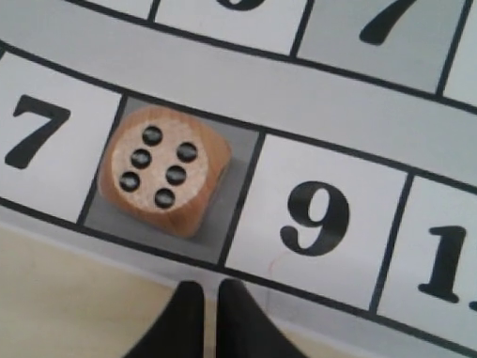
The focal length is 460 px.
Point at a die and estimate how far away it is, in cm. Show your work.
Position in the image: (165, 160)
Edges: (110, 142), (214, 190)
Apparent size = sqrt((214 - 110)^2 + (190 - 142)^2) = 115 px
Real size: about 3.0 cm
Depth = focal length * real size / apparent size = 460 * 3.0 / 115 = 12.0 cm
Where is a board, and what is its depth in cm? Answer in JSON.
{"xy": [351, 211], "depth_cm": 14.1}
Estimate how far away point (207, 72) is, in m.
0.15
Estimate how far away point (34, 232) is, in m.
0.15
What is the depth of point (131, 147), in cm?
11.7
